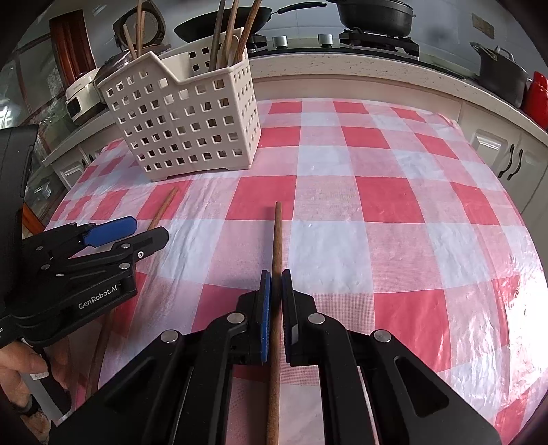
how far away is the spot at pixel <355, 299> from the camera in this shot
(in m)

~0.119 m.

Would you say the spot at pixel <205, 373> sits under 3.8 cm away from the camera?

Nope.

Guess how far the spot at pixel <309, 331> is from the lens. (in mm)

~74 mm.

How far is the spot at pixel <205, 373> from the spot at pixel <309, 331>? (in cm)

~4.2 cm.

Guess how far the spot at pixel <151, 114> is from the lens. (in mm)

~162 mm.

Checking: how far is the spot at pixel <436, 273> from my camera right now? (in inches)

~4.6 in.

